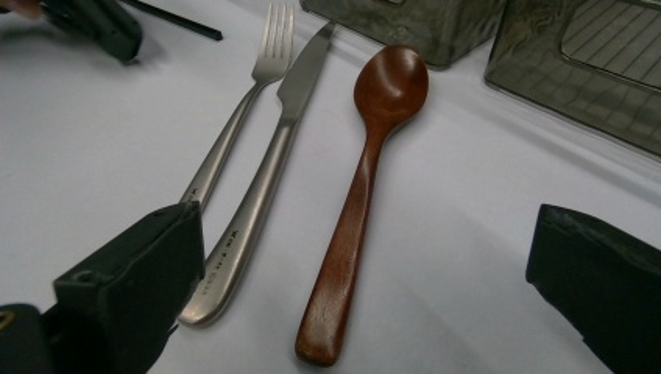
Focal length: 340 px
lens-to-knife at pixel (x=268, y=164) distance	6.7 inches.
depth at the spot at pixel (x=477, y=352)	4.5 inches.
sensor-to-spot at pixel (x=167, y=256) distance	2.6 inches.
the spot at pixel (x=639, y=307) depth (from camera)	2.4 inches.
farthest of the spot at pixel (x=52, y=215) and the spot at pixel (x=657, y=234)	The spot at pixel (x=52, y=215).
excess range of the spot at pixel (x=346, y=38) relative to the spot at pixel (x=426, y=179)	3.5 inches.
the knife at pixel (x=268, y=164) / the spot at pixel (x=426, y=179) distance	3.1 inches.
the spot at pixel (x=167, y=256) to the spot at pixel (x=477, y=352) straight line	4.1 inches.
